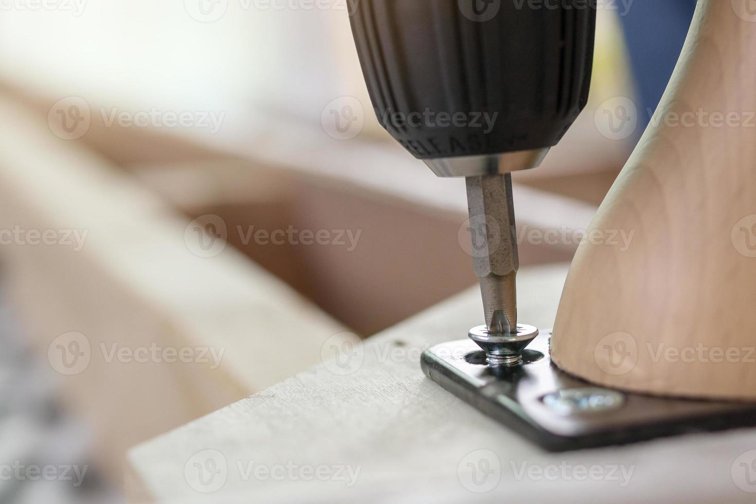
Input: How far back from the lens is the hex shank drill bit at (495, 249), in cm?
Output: 14.9 centimetres
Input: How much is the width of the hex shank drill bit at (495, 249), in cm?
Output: 0.6 centimetres
